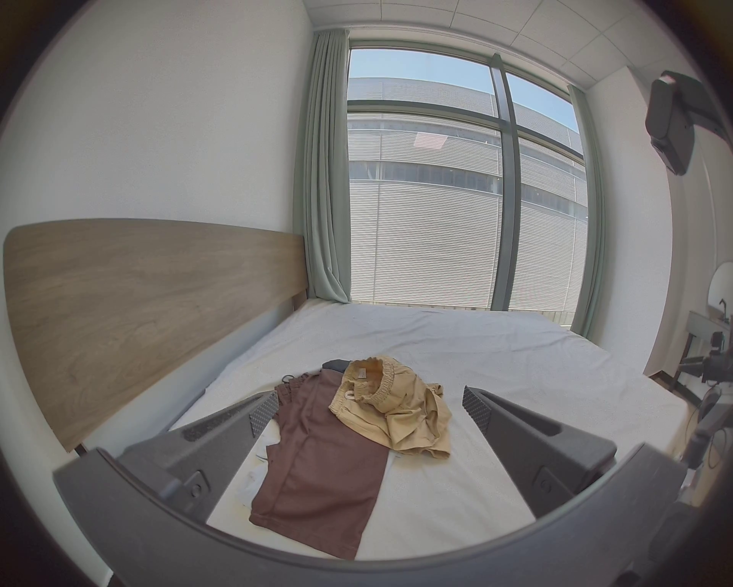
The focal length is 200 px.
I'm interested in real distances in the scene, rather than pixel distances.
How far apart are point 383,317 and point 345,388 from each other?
2.454ft

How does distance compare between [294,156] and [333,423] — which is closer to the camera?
[333,423]

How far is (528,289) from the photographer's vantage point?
1438 mm

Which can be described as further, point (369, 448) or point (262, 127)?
point (262, 127)

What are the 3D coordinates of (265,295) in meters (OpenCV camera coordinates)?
(-0.486, 0.010, 0.885)

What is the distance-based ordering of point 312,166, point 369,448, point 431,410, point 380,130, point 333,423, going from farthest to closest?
point 380,130 → point 312,166 → point 431,410 → point 333,423 → point 369,448

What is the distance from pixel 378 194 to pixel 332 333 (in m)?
1.10

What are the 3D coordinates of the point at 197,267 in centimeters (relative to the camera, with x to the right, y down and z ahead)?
(-51.0, -7.9, 48.2)

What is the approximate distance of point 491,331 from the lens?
103.1 centimetres

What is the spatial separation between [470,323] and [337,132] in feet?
5.16

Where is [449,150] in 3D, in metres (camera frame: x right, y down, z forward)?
(0.678, -1.176, 1.328)

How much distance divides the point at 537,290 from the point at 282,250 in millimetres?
2061

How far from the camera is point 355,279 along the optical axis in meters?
1.54

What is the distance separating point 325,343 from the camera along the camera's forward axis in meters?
0.81

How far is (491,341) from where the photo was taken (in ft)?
2.93

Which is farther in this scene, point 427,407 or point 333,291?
point 333,291

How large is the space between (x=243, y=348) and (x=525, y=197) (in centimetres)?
220.2

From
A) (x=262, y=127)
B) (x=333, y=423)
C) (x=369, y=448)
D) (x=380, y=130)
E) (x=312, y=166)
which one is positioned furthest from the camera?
(x=380, y=130)

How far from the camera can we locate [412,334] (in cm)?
96.7

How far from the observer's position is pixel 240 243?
2.261 ft

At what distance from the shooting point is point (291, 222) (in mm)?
1306

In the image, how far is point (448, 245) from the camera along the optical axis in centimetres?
148.5

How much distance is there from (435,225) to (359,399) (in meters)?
1.40
